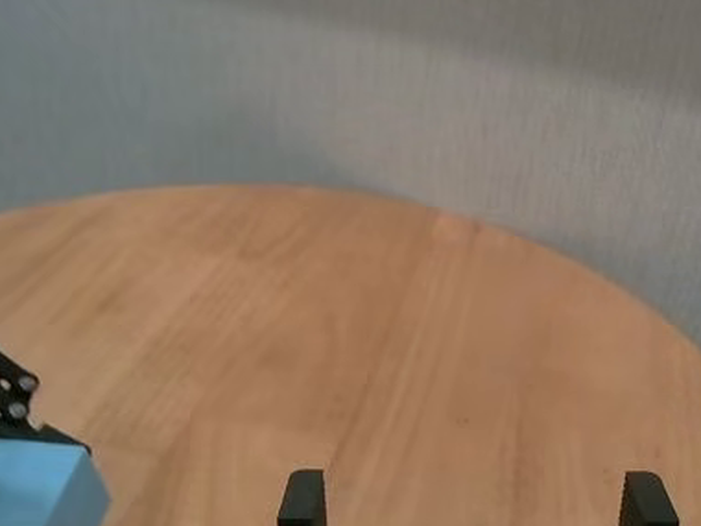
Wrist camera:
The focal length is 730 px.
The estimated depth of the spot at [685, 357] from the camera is 39.6 centimeters.
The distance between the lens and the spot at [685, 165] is 43.0 centimeters.
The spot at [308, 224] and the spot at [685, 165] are 25.4 centimeters apart.
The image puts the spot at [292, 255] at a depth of 49.0 centimeters.
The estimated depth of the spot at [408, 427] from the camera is 35.6 centimeters.
